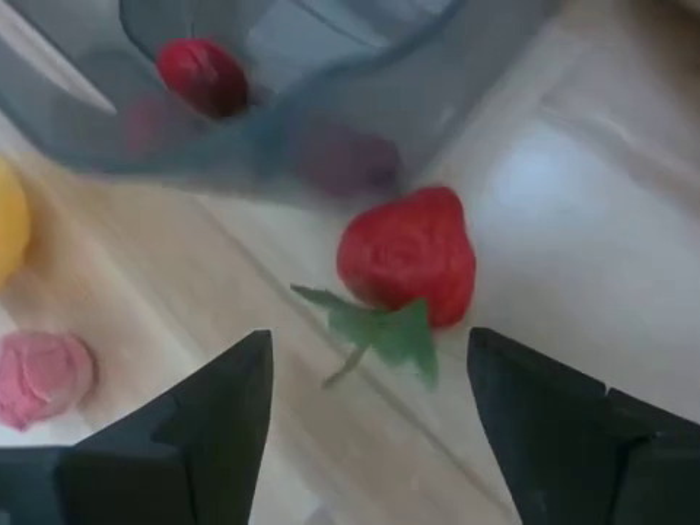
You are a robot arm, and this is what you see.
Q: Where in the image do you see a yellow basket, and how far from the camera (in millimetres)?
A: I can't spot any yellow basket.
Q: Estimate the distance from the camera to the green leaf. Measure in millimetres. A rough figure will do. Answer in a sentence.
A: Measured from the camera, the green leaf is 117 mm away.
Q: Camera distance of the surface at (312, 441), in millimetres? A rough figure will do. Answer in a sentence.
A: The depth of the surface at (312, 441) is 128 mm.
